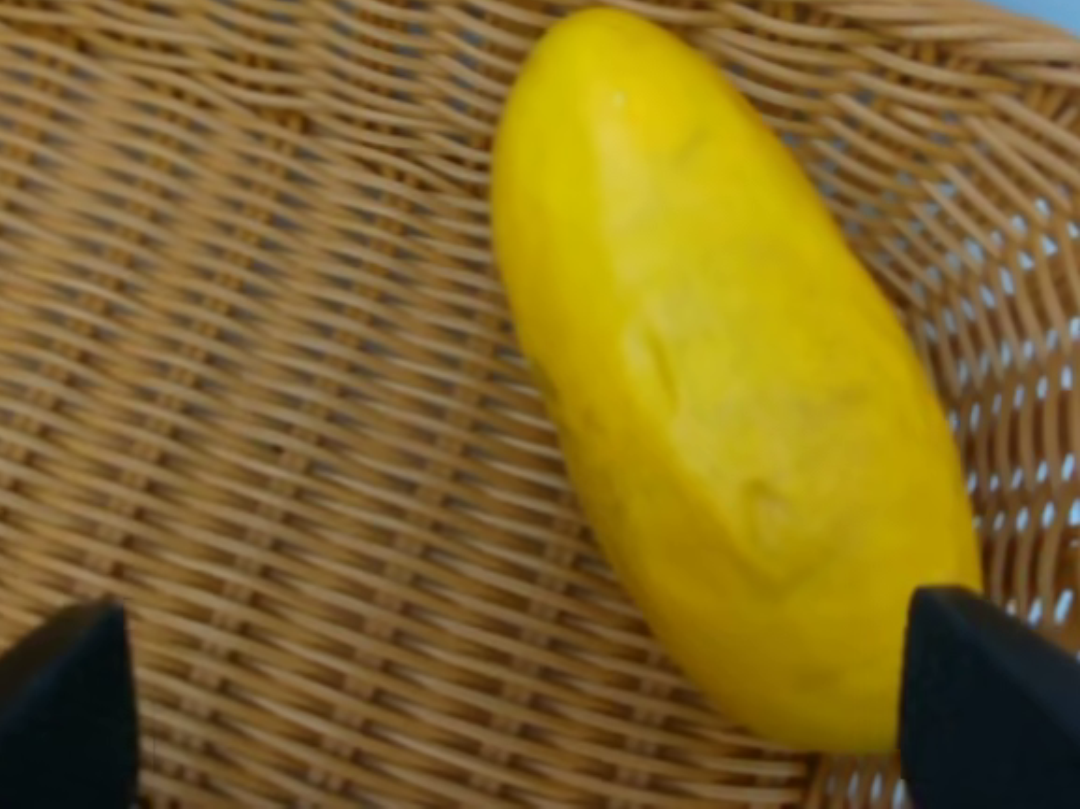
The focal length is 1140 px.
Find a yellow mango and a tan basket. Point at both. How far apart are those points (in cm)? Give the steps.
Yellow mango: at (763, 462), depth: about 15.8 cm
Tan basket: at (206, 374), depth: about 21.4 cm
Gap across the image: about 9.2 cm
Depth gap = 21.4 - 15.8 = 5.6 cm
Total distance = sqrt(gap across the image^2 + depth gap^2) = sqrt(9.2^2 + 5.6^2) = 10.8 cm
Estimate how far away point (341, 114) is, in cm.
22.7
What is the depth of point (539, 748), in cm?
19.9
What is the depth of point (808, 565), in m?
0.157
